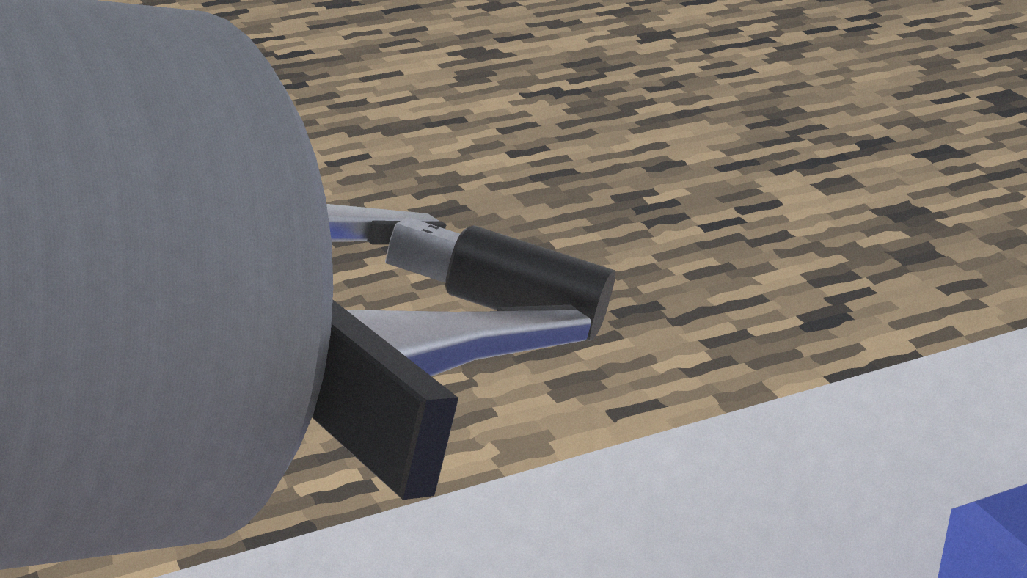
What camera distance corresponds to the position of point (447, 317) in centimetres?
23.8

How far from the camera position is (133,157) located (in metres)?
0.191

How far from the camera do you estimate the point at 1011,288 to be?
2.509 meters

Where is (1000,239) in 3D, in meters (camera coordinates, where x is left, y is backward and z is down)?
(-0.827, -2.650, -0.084)

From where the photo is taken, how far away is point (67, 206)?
0.603ft

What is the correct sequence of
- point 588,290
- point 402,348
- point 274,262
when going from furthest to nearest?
point 588,290 → point 402,348 → point 274,262

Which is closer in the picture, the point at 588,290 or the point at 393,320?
the point at 393,320

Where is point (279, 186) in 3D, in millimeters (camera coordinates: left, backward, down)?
(30, -203, -13)

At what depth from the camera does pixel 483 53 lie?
3.333m

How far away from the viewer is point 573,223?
268.0 centimetres

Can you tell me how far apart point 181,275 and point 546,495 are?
469 mm

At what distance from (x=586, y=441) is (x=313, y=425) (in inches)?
14.87

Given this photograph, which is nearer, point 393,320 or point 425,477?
point 425,477

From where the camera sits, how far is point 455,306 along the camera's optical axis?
7.998 feet

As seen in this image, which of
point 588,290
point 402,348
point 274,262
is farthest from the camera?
point 588,290

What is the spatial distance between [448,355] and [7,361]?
0.071 metres

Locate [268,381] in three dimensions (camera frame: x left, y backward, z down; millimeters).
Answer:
(32, -202, 12)

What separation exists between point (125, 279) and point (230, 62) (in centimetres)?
3.8

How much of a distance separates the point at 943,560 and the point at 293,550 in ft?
0.903

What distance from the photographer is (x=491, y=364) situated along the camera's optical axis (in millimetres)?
2300

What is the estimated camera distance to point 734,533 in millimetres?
630

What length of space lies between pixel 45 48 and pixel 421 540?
450 mm
